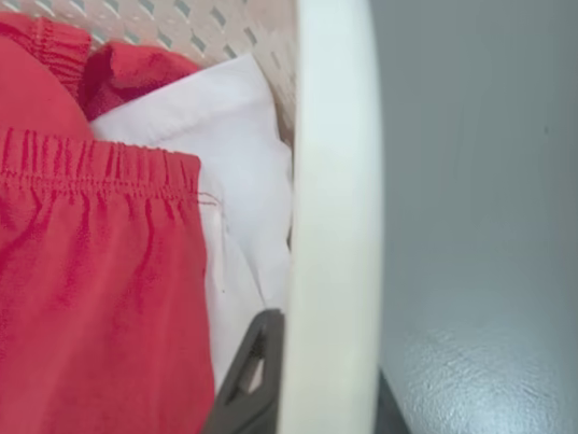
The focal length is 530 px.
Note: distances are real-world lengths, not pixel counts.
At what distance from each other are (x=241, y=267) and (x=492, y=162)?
0.377 feet

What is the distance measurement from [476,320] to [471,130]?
7.7 centimetres

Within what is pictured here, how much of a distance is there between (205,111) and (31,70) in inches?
2.17

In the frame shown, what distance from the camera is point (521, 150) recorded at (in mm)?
211

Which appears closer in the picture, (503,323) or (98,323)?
(98,323)

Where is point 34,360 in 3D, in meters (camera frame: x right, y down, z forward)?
(-0.068, 0.039, 0.137)

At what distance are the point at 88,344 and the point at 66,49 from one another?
3.90 inches

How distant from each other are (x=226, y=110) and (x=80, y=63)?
5.1 centimetres

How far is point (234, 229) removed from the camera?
0.165 meters

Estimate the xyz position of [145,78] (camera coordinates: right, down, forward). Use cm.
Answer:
(-4.8, -4.7, 18.5)

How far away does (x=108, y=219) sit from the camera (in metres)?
0.150

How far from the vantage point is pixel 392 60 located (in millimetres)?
234

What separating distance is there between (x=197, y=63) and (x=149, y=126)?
0.096ft

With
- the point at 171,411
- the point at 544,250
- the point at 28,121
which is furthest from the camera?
the point at 544,250

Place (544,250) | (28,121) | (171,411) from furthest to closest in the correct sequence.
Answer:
(544,250) → (28,121) → (171,411)

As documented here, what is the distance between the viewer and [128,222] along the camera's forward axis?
15.0 cm

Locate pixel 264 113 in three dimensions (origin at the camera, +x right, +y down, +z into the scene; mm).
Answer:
(-8, -33, 173)

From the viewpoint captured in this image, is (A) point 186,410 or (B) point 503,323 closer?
(A) point 186,410

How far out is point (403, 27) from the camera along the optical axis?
0.238m

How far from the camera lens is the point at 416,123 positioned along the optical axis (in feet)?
0.730

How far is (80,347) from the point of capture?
5.33 inches

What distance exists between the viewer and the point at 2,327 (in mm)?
141
